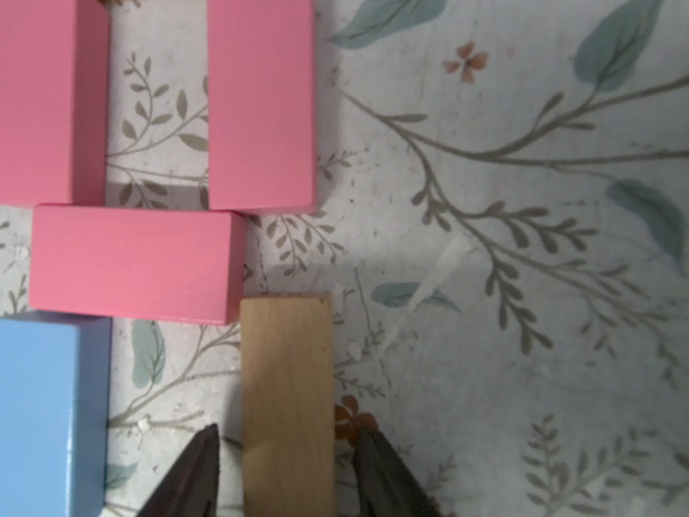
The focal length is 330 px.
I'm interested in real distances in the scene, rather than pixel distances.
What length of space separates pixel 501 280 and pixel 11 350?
14.3 centimetres

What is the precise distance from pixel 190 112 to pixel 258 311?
6.4cm

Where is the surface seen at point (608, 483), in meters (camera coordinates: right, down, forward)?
(0.069, 0.056, 0.102)

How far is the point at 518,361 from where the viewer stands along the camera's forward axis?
101mm

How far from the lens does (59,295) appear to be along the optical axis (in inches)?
3.27

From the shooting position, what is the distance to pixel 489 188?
0.332 feet

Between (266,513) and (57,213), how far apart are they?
0.095 metres

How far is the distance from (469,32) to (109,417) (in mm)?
156

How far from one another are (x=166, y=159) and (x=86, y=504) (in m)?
0.103

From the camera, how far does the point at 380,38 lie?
10.1 cm

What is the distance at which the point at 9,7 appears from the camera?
8.3 cm

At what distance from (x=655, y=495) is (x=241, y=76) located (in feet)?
0.493

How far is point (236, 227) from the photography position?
88mm

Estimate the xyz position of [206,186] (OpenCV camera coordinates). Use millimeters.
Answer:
(-44, -21, 99)

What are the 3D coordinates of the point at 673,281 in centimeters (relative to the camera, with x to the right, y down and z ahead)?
(8.5, 0.6, 10.2)

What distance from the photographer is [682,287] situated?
0.336ft

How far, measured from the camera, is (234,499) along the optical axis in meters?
0.099

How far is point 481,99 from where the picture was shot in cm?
10.1
